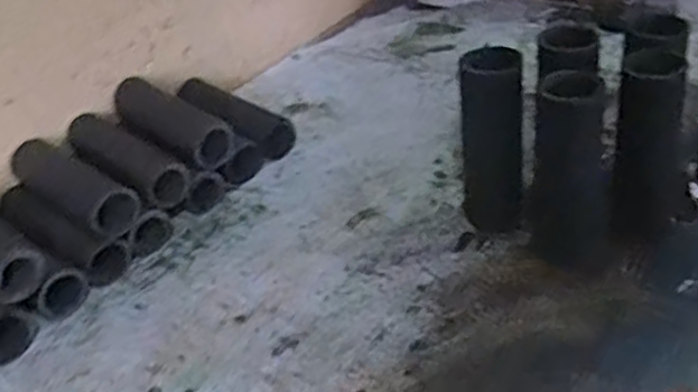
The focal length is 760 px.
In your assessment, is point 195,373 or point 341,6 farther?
point 341,6

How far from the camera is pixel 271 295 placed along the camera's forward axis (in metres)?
0.733

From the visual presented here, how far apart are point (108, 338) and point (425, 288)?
30.4cm

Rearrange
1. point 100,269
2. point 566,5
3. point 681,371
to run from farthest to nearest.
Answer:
point 566,5
point 100,269
point 681,371

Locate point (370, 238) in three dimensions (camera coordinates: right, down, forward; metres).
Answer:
(0.022, 0.043, 0.776)

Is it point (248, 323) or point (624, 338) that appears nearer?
point (624, 338)

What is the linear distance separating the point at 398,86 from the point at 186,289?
0.420 metres

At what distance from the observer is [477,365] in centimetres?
62.9

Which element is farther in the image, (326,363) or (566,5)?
(566,5)

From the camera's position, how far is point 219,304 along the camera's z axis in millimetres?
735

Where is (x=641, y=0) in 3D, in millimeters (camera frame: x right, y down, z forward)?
(386, -258, 996)

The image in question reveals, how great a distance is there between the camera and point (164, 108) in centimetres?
89.7

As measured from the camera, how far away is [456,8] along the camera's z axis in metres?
1.178

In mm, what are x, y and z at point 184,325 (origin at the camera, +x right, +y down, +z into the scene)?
(-156, 123, 719)

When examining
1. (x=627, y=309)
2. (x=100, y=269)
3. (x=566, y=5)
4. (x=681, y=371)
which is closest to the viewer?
(x=681, y=371)

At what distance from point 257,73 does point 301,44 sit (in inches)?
3.90

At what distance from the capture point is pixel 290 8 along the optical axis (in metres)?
1.100

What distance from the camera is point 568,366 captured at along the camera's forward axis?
24.26 inches

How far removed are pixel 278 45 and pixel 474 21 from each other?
0.299 metres

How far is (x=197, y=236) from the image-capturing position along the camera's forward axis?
0.818 meters

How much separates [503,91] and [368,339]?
251 millimetres

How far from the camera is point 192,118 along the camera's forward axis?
2.873ft

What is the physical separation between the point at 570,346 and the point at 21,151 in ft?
2.025
